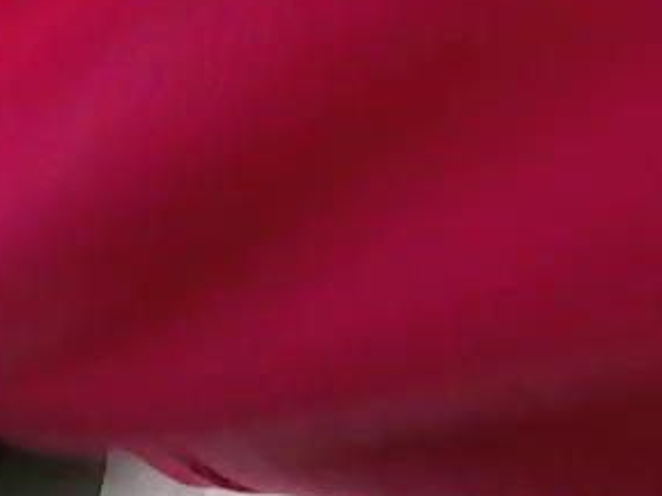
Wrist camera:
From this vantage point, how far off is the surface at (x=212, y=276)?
Estimated at 9.4 centimeters.
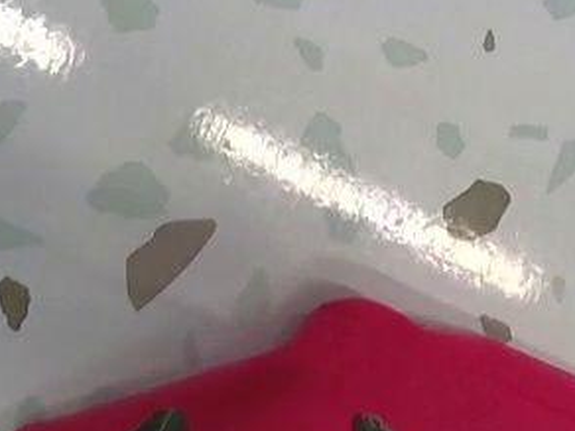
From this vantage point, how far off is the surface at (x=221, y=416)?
Estimated at 18.8 centimeters.
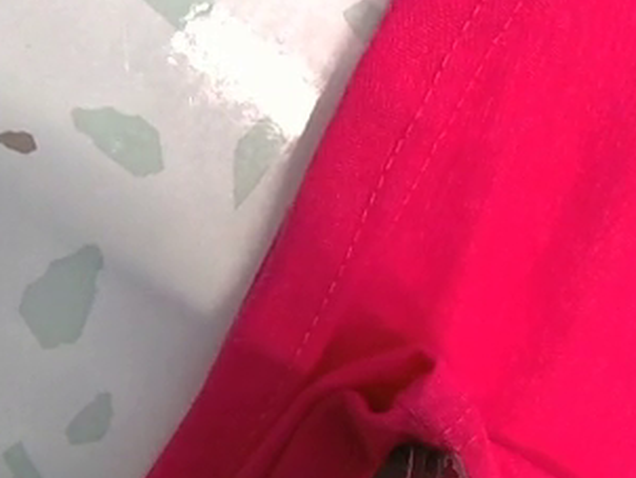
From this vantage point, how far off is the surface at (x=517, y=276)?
Estimated at 15.2 centimeters.
